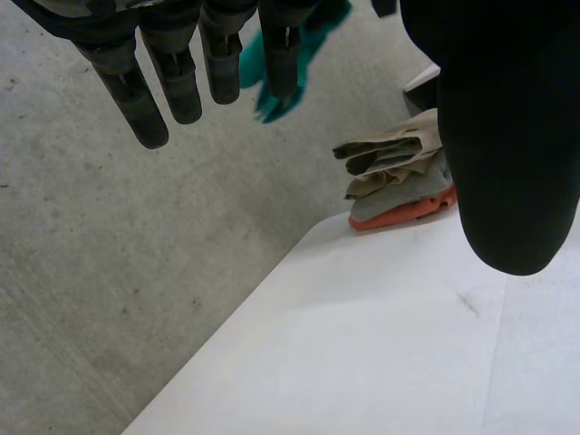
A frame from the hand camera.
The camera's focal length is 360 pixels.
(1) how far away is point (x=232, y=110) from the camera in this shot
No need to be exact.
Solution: about 91 centimetres
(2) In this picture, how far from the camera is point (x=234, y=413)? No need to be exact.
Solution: about 45 centimetres
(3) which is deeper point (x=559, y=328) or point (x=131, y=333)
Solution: point (x=131, y=333)
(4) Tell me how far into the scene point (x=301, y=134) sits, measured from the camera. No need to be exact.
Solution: about 108 centimetres
